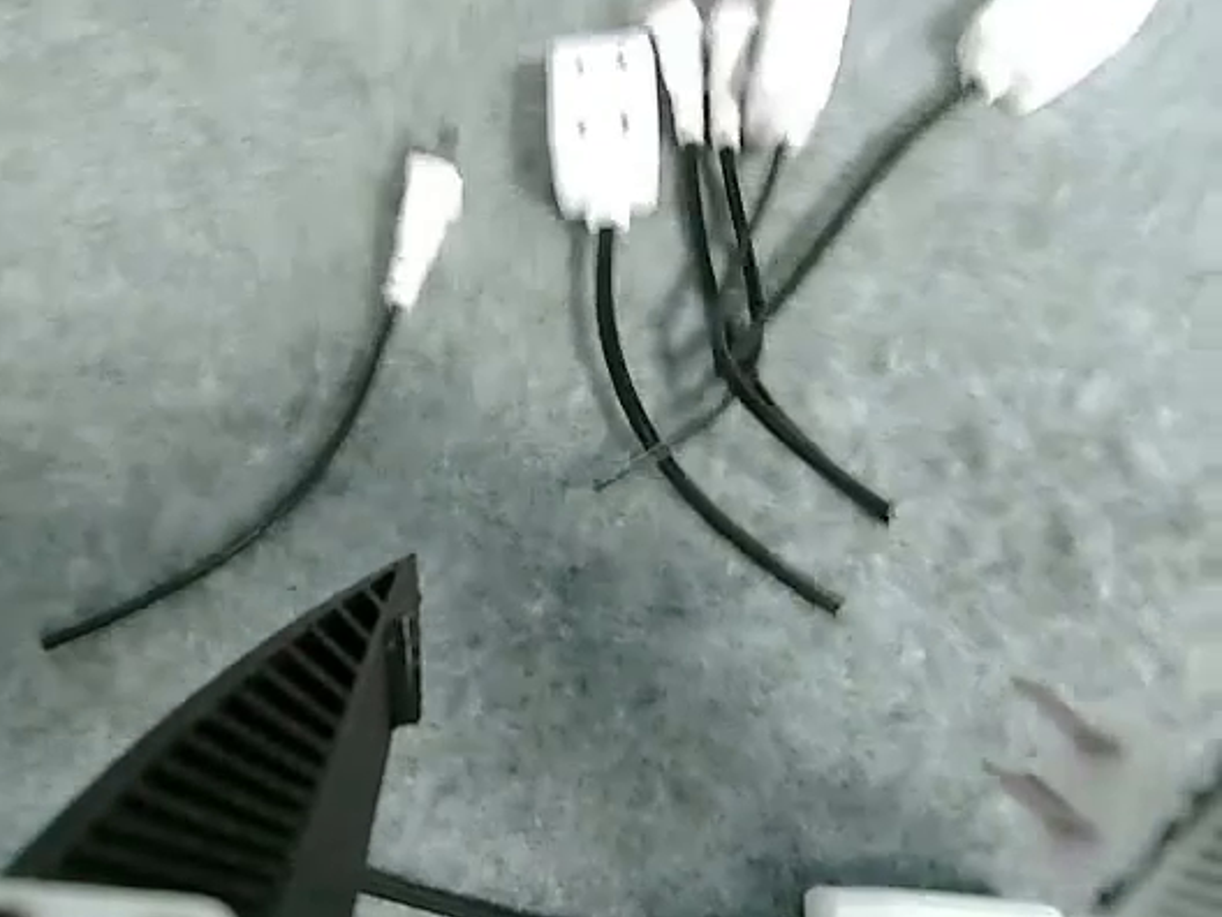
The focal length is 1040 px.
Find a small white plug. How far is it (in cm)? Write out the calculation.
Position in the image: (431, 177)
Endpoints: (410, 308), (439, 156)
Size in the image = √((439 - 410)² + (308 - 156)²) = 155 px
Real size ≈ 4.1 cm
Distance = focal length · real size / size in the image = 1040 · 4.1 / 155 = 27.5 cm
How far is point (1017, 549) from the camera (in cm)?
25.6
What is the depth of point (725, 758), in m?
0.240
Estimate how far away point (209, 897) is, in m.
0.083
